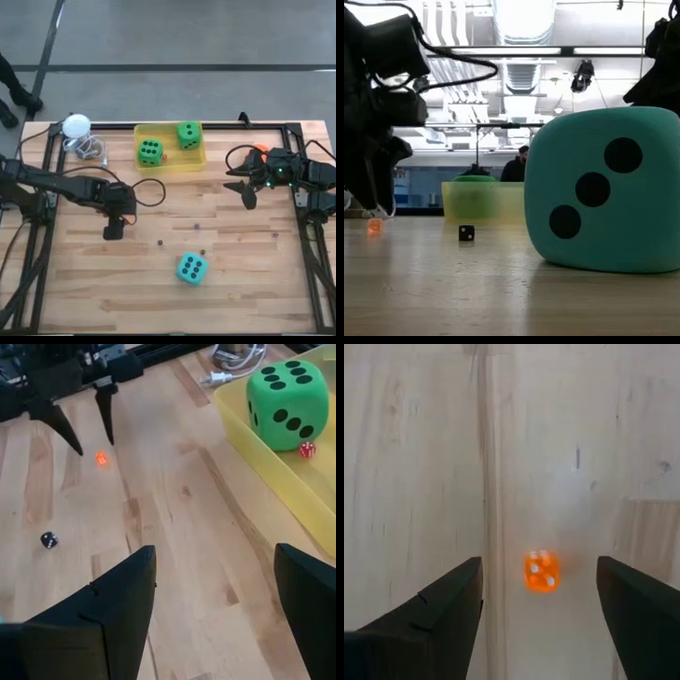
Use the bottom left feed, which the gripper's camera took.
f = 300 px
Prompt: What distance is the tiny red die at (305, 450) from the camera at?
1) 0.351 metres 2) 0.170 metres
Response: 1

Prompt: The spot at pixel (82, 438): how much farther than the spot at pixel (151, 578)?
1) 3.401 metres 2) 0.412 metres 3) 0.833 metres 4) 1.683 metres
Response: 2

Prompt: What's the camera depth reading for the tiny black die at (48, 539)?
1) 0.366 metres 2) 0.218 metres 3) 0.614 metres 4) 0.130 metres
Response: 1

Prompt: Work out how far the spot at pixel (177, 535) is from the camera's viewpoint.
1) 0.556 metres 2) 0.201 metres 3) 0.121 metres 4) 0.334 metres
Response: 4

